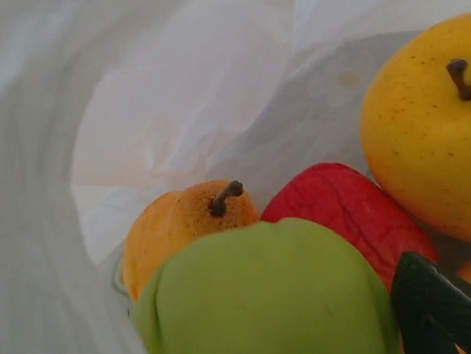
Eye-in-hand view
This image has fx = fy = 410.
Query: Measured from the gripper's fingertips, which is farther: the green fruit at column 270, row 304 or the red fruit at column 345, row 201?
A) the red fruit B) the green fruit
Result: A
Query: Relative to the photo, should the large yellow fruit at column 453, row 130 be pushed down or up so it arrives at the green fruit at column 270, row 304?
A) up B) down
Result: B
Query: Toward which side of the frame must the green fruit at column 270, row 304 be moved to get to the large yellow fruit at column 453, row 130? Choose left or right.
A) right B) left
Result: A
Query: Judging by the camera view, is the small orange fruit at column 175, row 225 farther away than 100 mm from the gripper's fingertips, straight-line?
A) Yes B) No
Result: B
